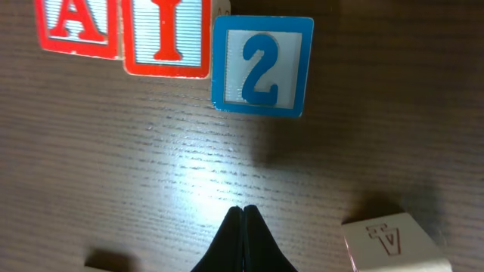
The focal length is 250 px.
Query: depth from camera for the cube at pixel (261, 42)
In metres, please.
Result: approximately 0.073 metres
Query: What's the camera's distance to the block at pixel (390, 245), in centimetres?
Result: approximately 9.7 centimetres
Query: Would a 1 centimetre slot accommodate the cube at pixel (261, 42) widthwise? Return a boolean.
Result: false
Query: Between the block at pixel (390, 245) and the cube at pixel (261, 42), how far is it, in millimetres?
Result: approximately 93 millimetres
